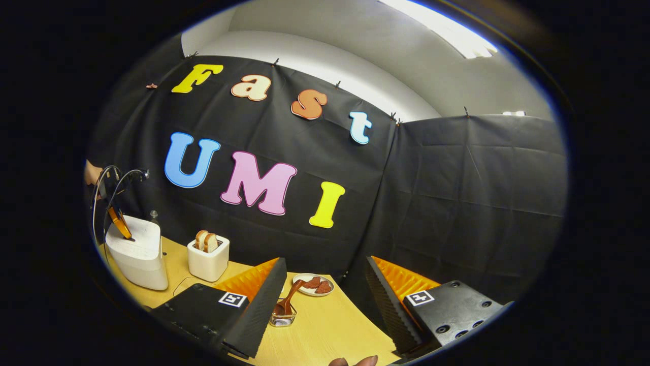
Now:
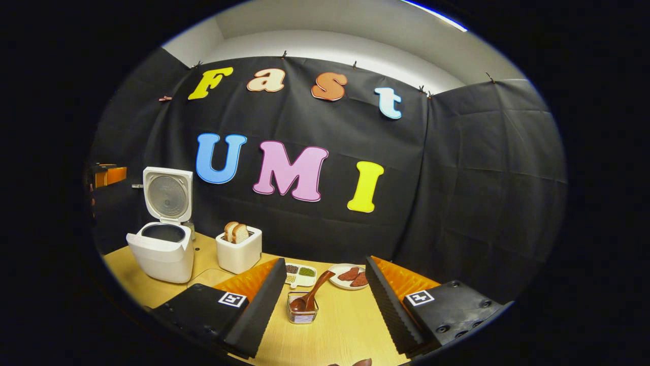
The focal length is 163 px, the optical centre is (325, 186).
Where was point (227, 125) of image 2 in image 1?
[203, 128]
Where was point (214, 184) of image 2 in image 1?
[181, 187]
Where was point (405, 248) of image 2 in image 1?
[358, 261]
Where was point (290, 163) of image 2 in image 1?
[260, 177]
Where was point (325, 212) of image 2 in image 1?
[288, 225]
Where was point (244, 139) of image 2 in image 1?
[217, 146]
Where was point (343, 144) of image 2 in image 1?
[311, 163]
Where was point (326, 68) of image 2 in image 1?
[310, 84]
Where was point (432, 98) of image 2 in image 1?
[401, 126]
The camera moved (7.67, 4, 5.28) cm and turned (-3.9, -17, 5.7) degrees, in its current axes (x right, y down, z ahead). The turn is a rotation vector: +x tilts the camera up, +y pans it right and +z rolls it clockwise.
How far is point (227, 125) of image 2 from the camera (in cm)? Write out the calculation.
In image 1: (203, 128)
Lens distortion: too large to triangulate
Estimated depth ~ 75.2 cm
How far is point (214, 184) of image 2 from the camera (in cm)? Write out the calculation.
In image 1: (181, 187)
Lens distortion: too large to triangulate
Estimated depth ~ 76.5 cm
